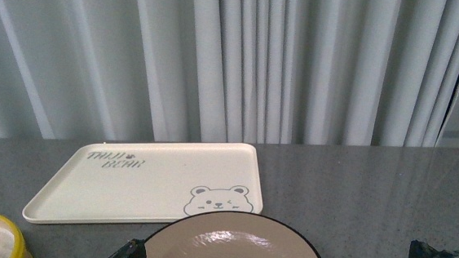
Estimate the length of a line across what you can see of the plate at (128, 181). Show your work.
Real span ≈ 38.2 cm
Edges: (46, 184), (259, 181)
Apparent span = √((259 - 46)² + (184 - 181)²) = 213 px
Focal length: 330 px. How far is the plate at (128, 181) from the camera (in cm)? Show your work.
Distance from the camera = focal length × real span / apparent span = 330 × 38.2 / 213 = 59.2 cm
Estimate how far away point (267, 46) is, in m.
0.642
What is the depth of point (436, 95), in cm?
69.6
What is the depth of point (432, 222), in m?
0.506
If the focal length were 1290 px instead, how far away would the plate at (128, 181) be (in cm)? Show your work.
Distance from the camera = focal length × real span / apparent span = 1290 × 38.2 / 213 = 231.4 cm
